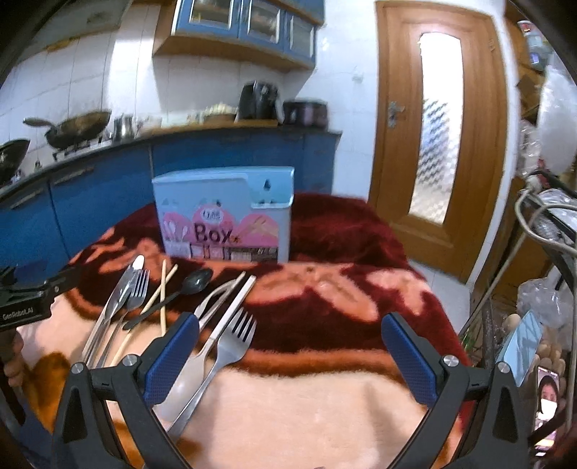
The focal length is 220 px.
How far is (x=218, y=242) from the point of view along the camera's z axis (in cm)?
27.1

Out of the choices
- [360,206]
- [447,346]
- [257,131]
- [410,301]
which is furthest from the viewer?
[257,131]

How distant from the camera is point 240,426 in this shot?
105 mm

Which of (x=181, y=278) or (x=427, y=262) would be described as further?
(x=427, y=262)

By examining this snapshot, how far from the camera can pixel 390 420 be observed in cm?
10.6

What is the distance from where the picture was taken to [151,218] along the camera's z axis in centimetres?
40.6

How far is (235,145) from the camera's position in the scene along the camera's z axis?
83.9 centimetres

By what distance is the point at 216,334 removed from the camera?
0.17 meters

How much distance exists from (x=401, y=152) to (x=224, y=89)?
1206 mm

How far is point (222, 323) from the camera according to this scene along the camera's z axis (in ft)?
0.59

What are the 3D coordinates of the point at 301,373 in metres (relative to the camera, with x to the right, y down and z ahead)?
(0.009, 0.091, 0.145)

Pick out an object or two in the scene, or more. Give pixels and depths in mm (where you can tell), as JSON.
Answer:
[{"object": "wire rack", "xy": [541, 224]}, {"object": "phone", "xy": [546, 393]}, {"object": "fork", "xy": [236, 335], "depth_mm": 164}, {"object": "wooden door", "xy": [436, 119], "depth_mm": 928}]

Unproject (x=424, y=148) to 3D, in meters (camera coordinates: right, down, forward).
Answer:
(0.825, -0.626, 1.064)

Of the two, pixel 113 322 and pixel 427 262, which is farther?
pixel 427 262

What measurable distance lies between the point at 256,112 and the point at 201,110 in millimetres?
363

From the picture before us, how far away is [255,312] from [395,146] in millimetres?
1402

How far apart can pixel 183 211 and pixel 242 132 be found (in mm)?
742

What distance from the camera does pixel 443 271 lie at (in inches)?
48.88
